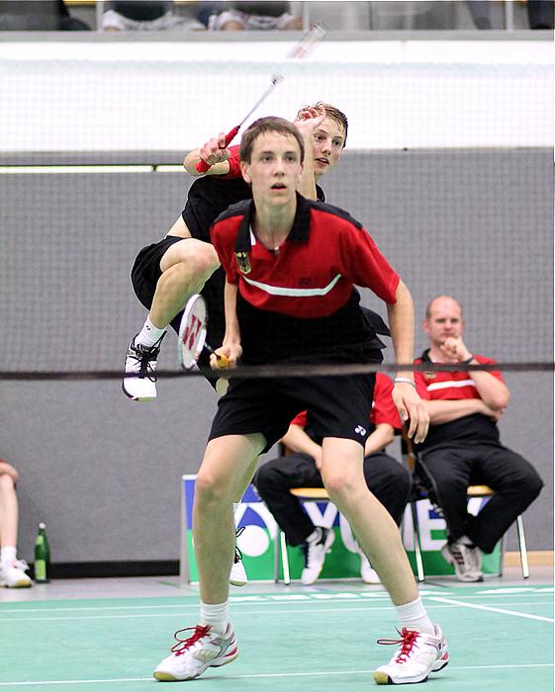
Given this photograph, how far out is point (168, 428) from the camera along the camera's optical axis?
62.0ft

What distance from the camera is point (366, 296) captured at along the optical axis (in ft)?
63.5

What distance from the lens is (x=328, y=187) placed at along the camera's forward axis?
64.0 ft

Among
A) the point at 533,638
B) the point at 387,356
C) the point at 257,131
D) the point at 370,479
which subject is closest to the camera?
the point at 257,131

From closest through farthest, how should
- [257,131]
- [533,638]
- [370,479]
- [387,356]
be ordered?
[257,131] → [533,638] → [370,479] → [387,356]

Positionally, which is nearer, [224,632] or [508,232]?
[224,632]

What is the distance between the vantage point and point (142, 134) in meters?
19.4

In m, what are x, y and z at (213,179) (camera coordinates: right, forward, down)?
(-0.28, 10.11, -0.73)

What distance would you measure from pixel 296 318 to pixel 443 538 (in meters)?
8.33

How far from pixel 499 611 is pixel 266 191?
4887mm

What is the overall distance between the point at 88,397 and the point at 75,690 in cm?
1107

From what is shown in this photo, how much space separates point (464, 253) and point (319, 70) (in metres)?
7.38

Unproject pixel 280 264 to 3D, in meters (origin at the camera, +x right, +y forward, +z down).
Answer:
(0.01, 7.92, -0.28)

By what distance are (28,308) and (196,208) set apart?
27.7ft

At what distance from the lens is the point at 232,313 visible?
8.21 metres

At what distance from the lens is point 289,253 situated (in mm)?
7914

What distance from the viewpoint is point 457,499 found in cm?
1537

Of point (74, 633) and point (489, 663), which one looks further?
point (74, 633)

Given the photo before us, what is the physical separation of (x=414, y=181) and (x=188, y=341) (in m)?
10.6

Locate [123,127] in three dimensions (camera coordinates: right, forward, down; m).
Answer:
(-1.29, 19.47, -1.84)

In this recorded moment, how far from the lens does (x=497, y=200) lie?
19375 mm

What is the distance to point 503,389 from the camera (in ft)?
53.1

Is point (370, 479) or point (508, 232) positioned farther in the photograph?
point (508, 232)
